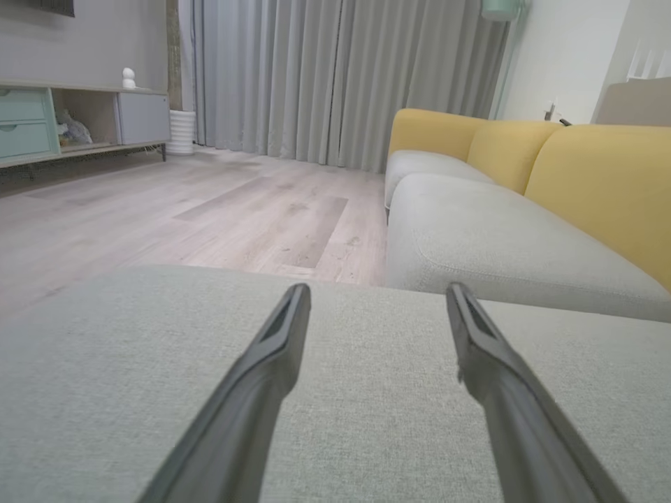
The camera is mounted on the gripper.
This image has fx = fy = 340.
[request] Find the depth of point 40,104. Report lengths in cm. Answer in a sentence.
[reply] Point 40,104 sits 172.3 centimeters from the camera.
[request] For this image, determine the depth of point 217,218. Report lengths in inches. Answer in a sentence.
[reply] From where the picture was taken, point 217,218 is about 66.9 inches away.
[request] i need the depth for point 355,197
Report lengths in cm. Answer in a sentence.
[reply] The z-distance from the camera to point 355,197 is 247.4 centimeters.
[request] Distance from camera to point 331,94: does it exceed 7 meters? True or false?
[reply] false
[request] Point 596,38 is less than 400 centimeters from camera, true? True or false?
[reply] true
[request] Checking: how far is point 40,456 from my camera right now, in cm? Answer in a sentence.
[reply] The z-distance from the camera to point 40,456 is 19.2 centimeters.
